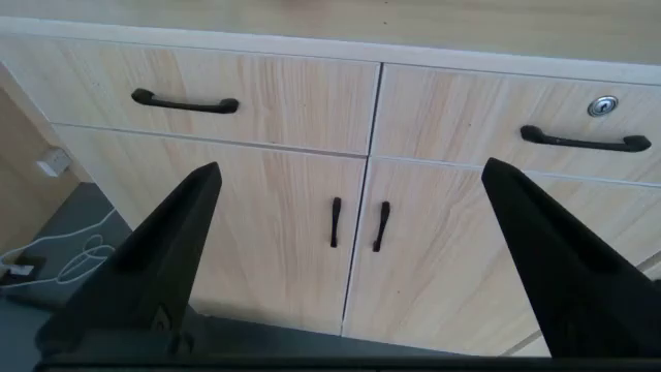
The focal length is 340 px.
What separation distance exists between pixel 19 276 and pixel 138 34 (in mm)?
1342

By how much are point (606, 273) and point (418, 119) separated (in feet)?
1.025

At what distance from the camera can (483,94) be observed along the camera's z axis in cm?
33.9

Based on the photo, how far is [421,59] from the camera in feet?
1.047

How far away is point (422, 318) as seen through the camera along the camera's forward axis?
0.871 meters

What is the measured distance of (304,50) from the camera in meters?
0.321

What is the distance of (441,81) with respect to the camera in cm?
33.3

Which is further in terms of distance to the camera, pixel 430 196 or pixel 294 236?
pixel 294 236

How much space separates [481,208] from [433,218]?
0.070 meters

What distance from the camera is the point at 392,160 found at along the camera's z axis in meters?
0.424

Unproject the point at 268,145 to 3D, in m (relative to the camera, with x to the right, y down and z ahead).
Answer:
(-0.077, -0.050, 0.426)

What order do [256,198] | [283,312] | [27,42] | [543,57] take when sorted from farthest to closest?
[283,312] → [256,198] → [27,42] → [543,57]

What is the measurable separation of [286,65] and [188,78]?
112mm

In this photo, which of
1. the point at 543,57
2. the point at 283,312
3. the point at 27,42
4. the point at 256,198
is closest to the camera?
the point at 543,57

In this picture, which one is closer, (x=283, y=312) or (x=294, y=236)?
(x=294, y=236)

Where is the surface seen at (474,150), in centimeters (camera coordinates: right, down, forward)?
(17.3, -4.2, 40.1)

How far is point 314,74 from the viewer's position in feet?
1.107

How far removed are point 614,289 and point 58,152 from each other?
5.518 feet

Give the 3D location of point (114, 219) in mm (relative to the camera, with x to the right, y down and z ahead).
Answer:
(-838, 134, 1308)

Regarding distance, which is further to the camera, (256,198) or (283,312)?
(283,312)

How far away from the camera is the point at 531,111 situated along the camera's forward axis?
34.8 cm

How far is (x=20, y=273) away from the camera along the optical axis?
3.917 feet

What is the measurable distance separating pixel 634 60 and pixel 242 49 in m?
0.361
